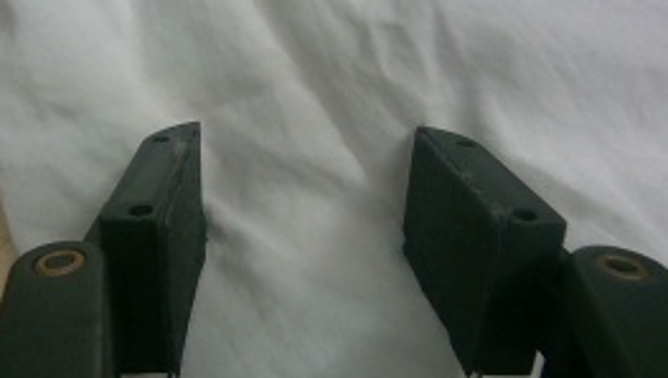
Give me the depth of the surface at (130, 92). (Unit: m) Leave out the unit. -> 0.105
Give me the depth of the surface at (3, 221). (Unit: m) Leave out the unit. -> 0.095
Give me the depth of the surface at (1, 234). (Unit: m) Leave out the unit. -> 0.100
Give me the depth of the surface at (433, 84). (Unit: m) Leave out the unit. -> 0.122
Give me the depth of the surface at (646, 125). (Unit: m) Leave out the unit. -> 0.132
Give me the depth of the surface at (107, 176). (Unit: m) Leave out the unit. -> 0.095
